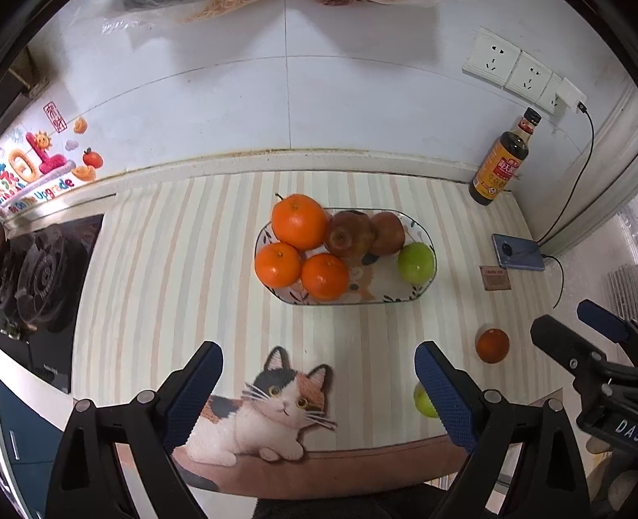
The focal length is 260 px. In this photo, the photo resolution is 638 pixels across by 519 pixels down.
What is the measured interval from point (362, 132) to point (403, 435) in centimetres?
49.4

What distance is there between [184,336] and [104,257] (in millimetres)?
267

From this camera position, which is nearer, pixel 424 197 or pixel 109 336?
pixel 109 336

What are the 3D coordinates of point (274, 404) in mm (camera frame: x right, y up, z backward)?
(-61, -196, -300)

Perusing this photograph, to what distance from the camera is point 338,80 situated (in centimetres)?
31.5

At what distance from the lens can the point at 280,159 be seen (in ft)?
1.479

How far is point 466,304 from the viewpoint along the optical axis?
1.223ft

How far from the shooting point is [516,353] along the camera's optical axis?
0.334 m

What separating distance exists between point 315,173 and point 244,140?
0.153m

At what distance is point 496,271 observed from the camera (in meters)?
0.403

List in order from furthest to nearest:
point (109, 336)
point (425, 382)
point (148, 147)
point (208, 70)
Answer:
1. point (148, 147)
2. point (109, 336)
3. point (208, 70)
4. point (425, 382)

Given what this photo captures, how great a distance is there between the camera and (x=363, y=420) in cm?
29.4

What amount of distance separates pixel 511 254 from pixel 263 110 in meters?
0.538

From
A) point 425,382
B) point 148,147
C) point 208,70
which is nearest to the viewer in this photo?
point 425,382

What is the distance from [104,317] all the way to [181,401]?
17.16 inches

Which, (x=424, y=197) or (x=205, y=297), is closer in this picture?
(x=205, y=297)

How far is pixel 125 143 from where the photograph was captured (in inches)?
14.02

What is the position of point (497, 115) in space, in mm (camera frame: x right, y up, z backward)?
(334, 275, -332)

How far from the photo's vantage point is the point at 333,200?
1.477 ft

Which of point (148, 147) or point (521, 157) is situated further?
point (148, 147)

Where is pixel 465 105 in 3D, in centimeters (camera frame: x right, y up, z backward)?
(25.5, 27.3, -33.0)

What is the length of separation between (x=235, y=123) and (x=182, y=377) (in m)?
0.420

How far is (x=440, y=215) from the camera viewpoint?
0.450 m
